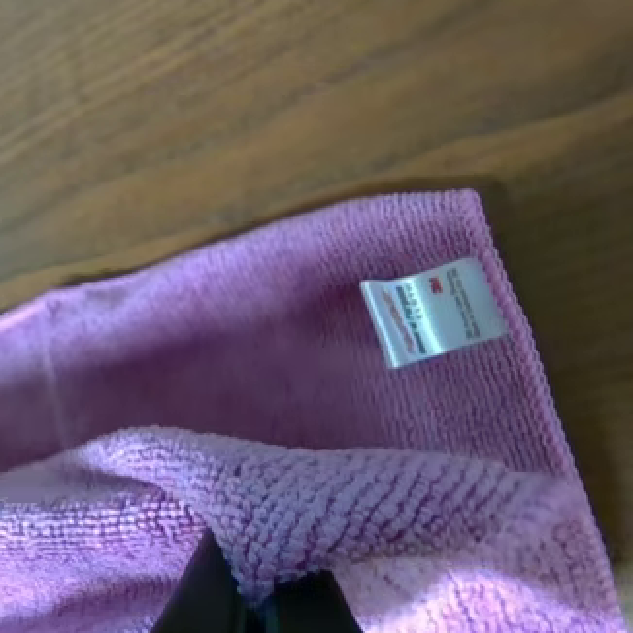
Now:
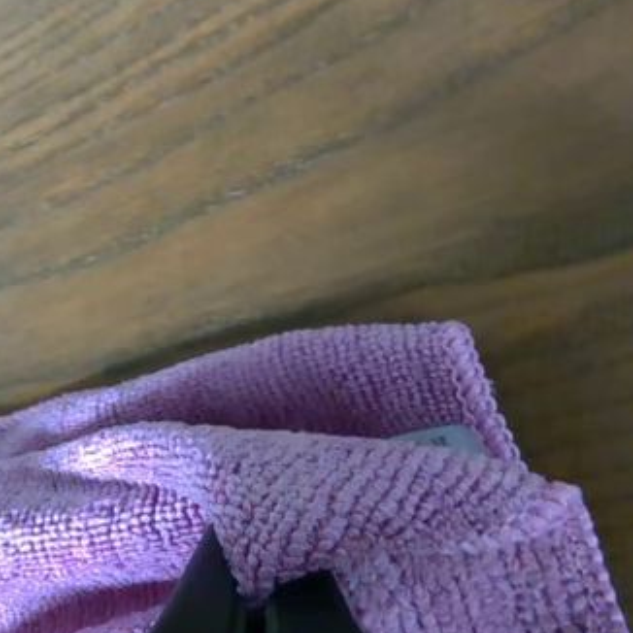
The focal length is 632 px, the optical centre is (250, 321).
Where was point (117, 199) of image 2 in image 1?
[230, 97]
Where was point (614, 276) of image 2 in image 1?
[590, 120]
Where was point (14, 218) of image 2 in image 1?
[147, 118]
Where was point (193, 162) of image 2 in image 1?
[289, 66]
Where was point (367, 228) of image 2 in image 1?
[418, 102]
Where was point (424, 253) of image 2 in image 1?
[458, 116]
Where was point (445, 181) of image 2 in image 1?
[474, 66]
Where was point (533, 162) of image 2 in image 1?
[536, 48]
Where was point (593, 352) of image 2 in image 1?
[575, 173]
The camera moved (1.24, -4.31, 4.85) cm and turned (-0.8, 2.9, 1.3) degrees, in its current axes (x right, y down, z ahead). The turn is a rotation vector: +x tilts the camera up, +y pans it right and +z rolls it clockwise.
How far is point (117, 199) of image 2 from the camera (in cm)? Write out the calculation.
Match in image 1: (230, 97)
Lens distortion: small
Without the rotation = (230, 97) rotated by (0.8, -2.9, -1.3) degrees = (192, 87)
Shift in y = 87 - 199 = -112 px
Pixels from centre = 87 - 321 = -234 px
Depth = (focal length × move down - pixels from centre × move ahead) / shift = (632 × (-4.31) - (-234) × 4.85) / (-112) = (-2723.92 - (-1134.9)) / (-112) = -1589.02 / (-112) = 14.2 cm
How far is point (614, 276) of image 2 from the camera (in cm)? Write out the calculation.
Match in image 1: (590, 120)
Lens distortion: small
Without the rotation = (590, 120) rotated by (0.8, -2.9, -1.3) degrees = (547, 108)
Shift in y = 108 - 276 = -168 px
Pixels from centre = 108 - 321 = -213 px
Depth = (focal length × move down - pixels from centre × move ahead) / shift = (632 × (-4.31) - (-213) × 4.85) / (-168) = (-2723.92 - (-1033.05)) / (-168) = -1690.87 / (-168) = 10.1 cm
